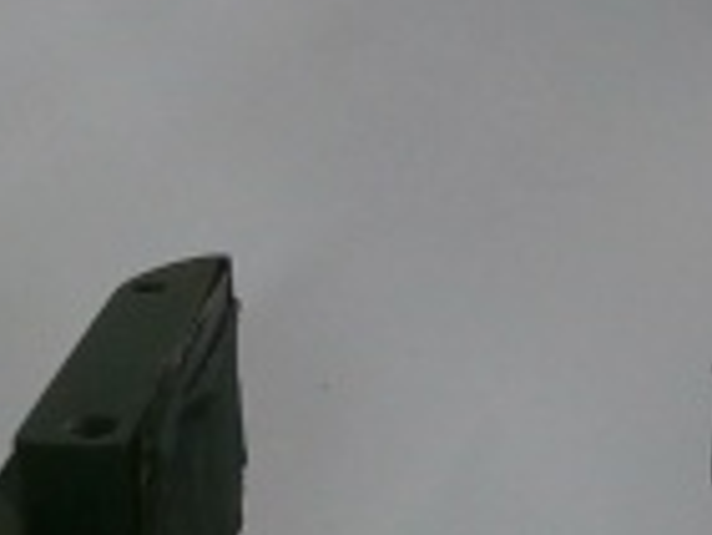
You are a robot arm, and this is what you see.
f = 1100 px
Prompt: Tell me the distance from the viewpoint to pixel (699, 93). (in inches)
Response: around 9.7 in

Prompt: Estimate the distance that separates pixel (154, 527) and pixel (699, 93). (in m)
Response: around 0.199 m

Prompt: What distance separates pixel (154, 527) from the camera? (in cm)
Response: around 8.2 cm

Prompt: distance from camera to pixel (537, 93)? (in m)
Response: around 0.240 m

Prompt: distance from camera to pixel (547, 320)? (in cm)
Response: around 21.2 cm

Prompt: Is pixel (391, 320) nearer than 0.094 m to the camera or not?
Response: no

